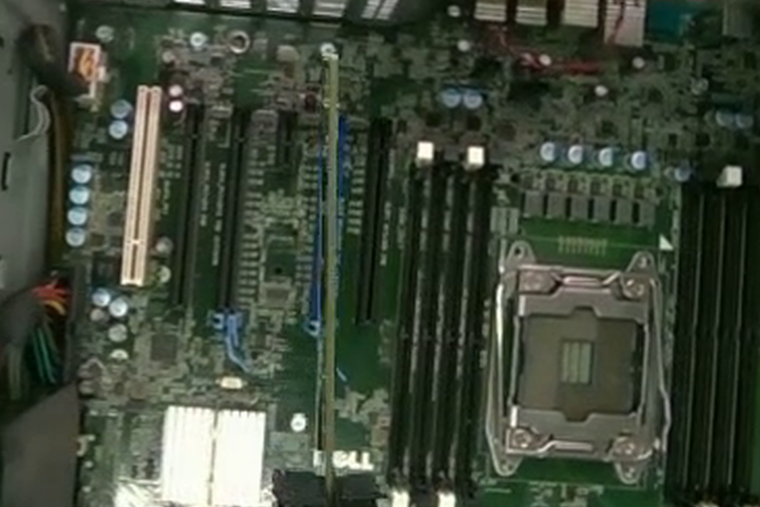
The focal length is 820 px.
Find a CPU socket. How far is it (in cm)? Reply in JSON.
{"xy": [576, 372], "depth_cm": 35.8}
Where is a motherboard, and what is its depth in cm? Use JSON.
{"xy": [549, 179], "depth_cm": 36.4}
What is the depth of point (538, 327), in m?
0.358
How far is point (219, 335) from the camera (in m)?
0.357
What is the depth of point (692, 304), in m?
0.361
